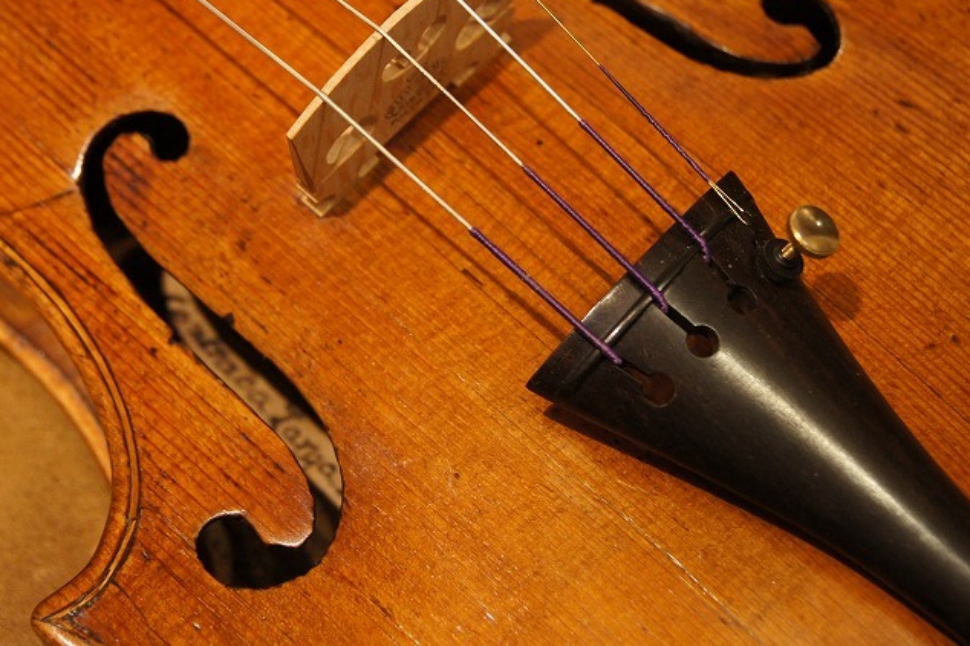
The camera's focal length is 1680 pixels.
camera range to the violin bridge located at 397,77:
21 centimeters
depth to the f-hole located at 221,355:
25 centimeters
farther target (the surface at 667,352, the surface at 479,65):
The surface at 479,65
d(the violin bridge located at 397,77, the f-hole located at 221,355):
6 centimeters
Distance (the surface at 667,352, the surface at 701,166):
3 centimeters
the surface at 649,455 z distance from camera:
20 centimeters
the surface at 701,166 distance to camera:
22 centimeters
